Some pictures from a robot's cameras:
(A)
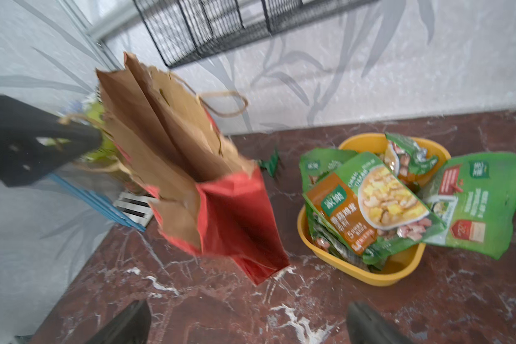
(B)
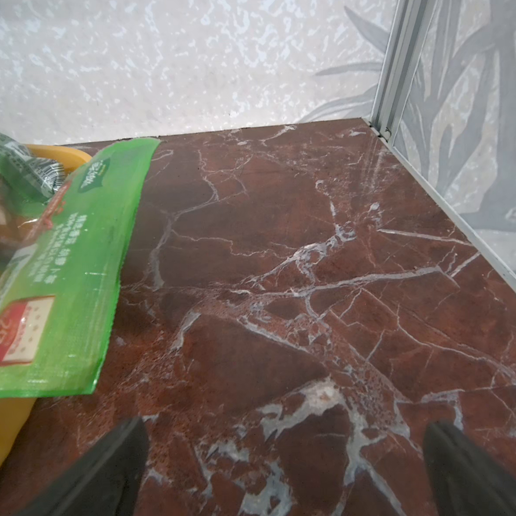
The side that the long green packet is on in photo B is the left.
